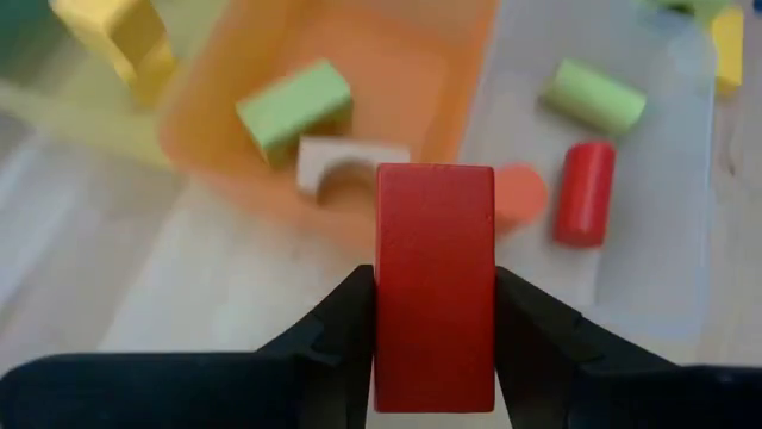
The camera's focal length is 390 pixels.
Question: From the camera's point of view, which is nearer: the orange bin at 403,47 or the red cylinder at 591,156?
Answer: the red cylinder

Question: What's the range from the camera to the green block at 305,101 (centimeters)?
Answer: 21.4 centimeters

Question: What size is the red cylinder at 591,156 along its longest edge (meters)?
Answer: 0.066 meters

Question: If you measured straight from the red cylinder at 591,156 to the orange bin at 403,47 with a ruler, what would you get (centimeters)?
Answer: 14.5 centimeters

